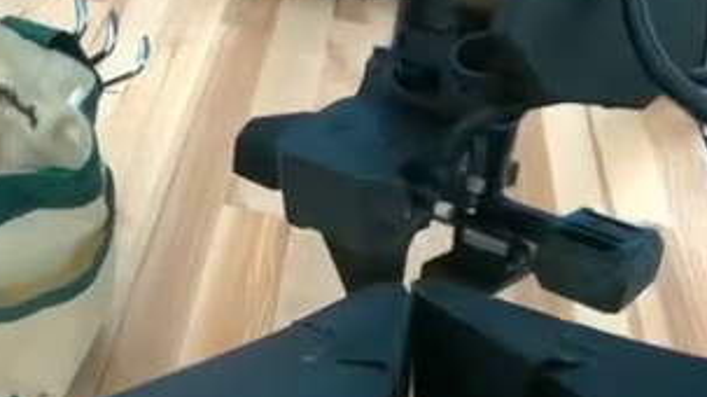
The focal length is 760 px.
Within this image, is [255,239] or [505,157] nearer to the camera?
[505,157]

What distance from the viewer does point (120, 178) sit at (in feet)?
1.514

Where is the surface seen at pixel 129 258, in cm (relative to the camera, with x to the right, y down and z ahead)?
(-12.5, 3.3, 42.1)

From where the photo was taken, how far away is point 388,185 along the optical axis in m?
0.247

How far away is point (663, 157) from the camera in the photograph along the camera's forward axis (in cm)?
59.2

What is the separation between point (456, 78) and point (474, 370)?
0.626ft

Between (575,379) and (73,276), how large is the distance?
25.8 centimetres

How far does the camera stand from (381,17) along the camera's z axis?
0.652 metres

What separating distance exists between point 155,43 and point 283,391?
0.540 metres

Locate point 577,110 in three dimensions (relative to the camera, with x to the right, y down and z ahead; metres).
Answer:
(0.181, -0.071, 0.615)

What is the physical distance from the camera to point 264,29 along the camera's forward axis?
60.5 centimetres

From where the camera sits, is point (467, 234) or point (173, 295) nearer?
point (467, 234)

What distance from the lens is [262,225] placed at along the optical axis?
458mm

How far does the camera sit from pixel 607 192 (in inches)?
21.54

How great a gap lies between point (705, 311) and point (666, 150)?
0.162m

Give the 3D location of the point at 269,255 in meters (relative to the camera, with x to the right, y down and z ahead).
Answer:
(-0.049, 0.033, 0.443)

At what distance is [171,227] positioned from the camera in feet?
1.453

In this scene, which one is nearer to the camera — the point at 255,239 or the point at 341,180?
the point at 341,180

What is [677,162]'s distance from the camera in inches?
23.36

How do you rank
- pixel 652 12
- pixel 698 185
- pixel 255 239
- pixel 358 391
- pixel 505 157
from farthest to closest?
1. pixel 698 185
2. pixel 255 239
3. pixel 505 157
4. pixel 652 12
5. pixel 358 391

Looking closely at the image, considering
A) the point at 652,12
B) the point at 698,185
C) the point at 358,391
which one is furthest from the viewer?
the point at 698,185

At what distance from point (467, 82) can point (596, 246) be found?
8.2 cm

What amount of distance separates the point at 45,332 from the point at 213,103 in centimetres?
26.3
